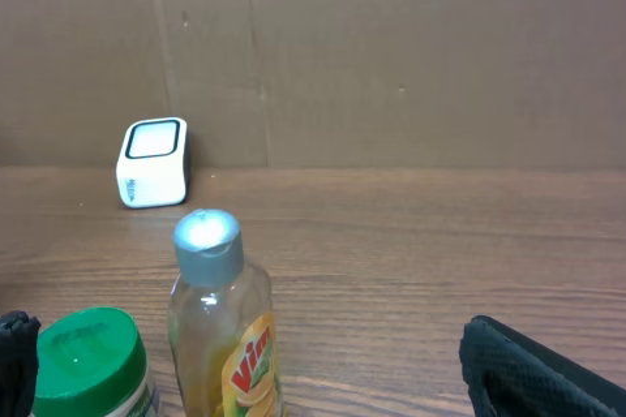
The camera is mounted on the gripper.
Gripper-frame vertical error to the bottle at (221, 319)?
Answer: down by 6.6 centimeters
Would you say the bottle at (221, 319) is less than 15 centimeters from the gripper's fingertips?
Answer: yes
